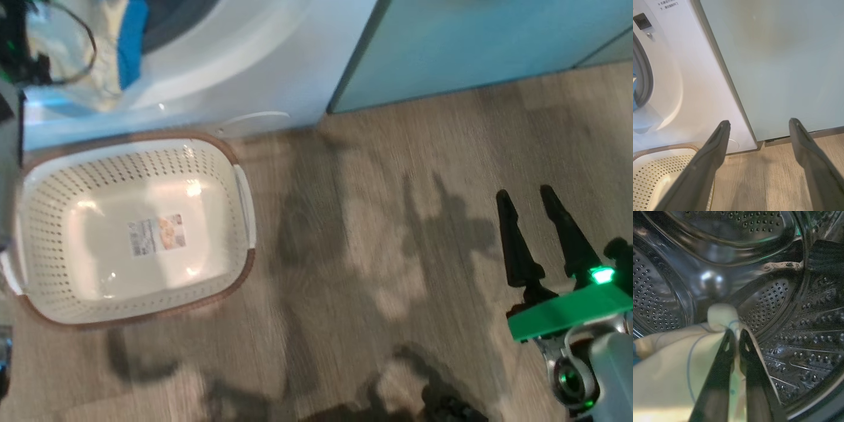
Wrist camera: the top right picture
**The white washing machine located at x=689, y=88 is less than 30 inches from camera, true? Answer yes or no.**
yes

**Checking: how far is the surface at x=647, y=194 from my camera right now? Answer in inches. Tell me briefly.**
In camera coordinates, the surface at x=647, y=194 has a depth of 21.6 inches.

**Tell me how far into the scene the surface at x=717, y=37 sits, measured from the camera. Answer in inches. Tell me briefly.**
The surface at x=717, y=37 appears at a camera distance of 9.8 inches.

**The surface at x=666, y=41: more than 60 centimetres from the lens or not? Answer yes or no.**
no

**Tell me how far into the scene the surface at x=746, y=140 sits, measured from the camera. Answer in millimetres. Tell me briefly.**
The surface at x=746, y=140 lies at roughly 481 millimetres from the camera.

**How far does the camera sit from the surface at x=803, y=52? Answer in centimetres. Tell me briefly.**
The distance from the camera to the surface at x=803, y=52 is 25.5 centimetres.

